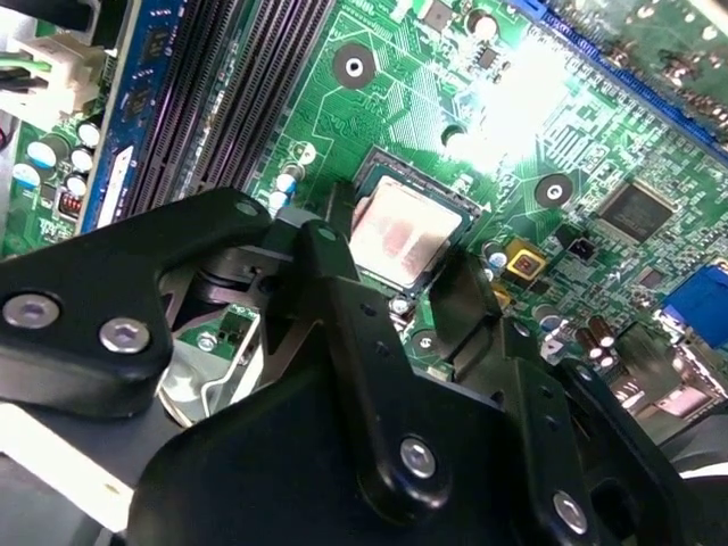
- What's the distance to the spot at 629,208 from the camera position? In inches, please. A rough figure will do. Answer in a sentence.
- The spot at 629,208 sits 6 inches from the camera.
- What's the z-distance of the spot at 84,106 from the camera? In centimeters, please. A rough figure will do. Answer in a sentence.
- Measured from the camera, the spot at 84,106 is 13 centimeters away.
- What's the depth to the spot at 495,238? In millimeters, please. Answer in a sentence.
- Looking through the camera, the spot at 495,238 is about 156 millimeters away.
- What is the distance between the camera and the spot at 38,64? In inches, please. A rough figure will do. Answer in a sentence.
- The spot at 38,64 has a depth from the camera of 4 inches.
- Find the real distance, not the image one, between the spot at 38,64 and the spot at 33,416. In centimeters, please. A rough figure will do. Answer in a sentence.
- Going straight from the spot at 38,64 to the spot at 33,416 covers 9 centimeters.
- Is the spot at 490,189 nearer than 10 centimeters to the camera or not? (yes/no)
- No.
